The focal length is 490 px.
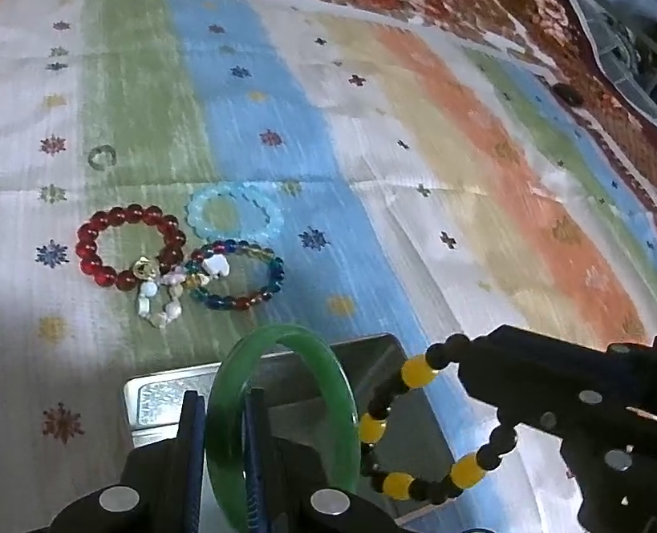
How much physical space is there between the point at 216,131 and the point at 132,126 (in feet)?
0.247

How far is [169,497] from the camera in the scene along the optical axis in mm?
73

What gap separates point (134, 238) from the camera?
32.0 centimetres

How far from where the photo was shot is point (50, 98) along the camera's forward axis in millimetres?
378

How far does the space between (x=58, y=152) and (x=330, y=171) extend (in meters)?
0.235

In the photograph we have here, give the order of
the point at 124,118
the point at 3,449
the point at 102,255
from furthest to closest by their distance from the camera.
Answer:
the point at 124,118 > the point at 102,255 > the point at 3,449

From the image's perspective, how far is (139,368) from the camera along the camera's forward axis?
26.7 cm

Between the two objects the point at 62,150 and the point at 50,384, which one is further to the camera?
the point at 62,150

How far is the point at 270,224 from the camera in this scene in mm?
375

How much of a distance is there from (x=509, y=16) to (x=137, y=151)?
3.524ft

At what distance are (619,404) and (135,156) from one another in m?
0.368

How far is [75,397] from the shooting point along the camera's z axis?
238mm

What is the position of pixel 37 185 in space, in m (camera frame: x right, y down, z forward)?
(-0.212, -0.063, 0.315)

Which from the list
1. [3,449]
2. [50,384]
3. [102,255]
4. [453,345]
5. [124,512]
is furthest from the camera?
[102,255]

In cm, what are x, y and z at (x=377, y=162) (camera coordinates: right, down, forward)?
(5.0, -10.1, 47.6)

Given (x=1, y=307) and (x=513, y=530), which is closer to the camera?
(x=1, y=307)

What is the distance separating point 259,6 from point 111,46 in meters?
0.265

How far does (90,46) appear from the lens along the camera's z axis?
0.449 m

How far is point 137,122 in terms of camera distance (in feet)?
1.299

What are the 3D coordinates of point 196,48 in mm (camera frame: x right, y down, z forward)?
(-139, -251, 510)

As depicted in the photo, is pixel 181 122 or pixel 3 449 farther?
pixel 181 122

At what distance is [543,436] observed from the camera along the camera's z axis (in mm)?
334

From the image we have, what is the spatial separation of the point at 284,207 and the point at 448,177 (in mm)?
210
